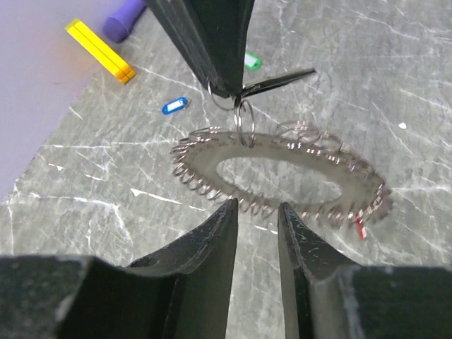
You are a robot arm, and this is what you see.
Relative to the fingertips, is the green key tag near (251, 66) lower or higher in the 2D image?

The green key tag near (251, 66) is higher in the 2D image.

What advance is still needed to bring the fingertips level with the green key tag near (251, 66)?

Around 374 millimetres to go.

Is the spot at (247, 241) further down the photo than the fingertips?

Yep.

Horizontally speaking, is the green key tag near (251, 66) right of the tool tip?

nope

